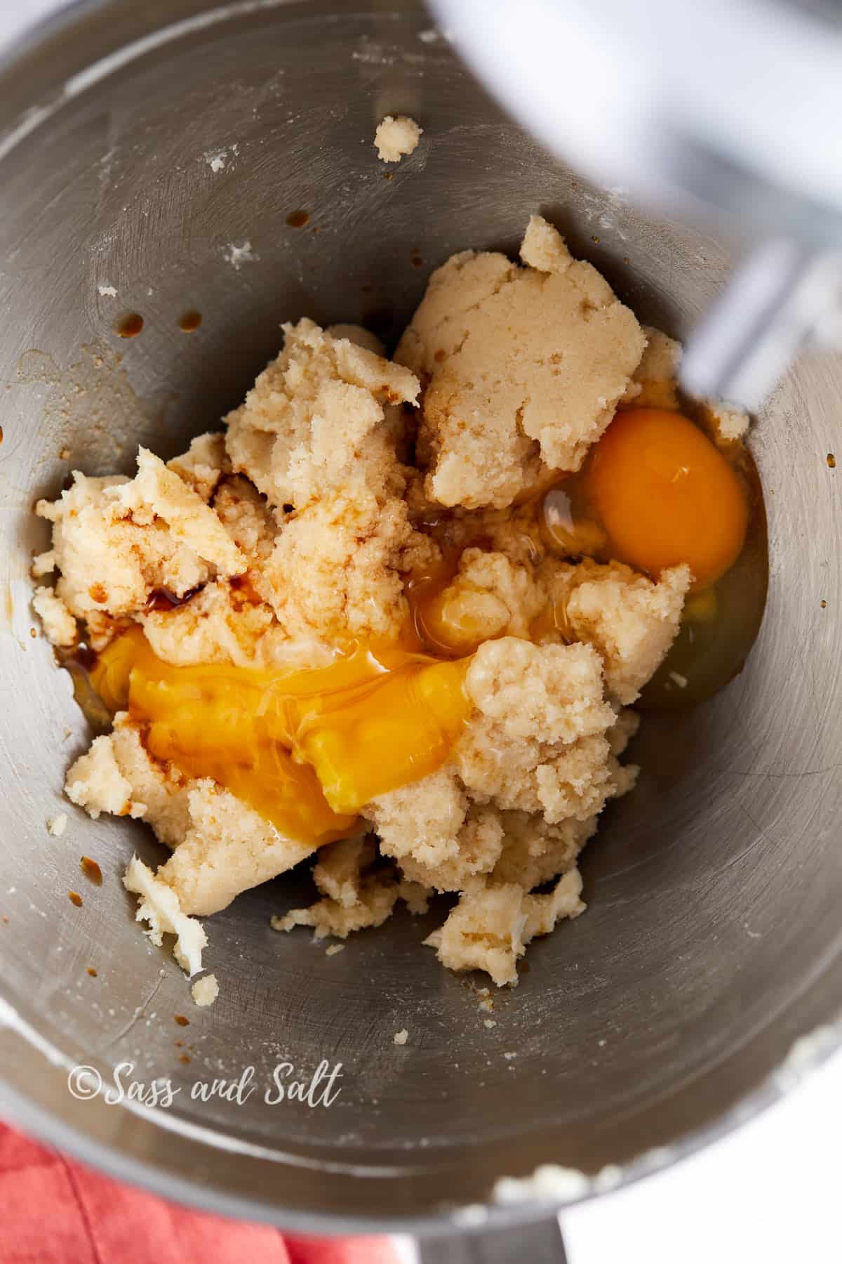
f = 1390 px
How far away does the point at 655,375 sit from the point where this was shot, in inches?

13.3 in

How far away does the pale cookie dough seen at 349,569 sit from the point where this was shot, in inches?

12.9 in

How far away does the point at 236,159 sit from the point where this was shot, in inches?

12.3 in

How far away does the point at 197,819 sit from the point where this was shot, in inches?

12.8 in

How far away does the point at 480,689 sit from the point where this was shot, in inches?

12.6 in

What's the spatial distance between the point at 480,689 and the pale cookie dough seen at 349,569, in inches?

1.7 in

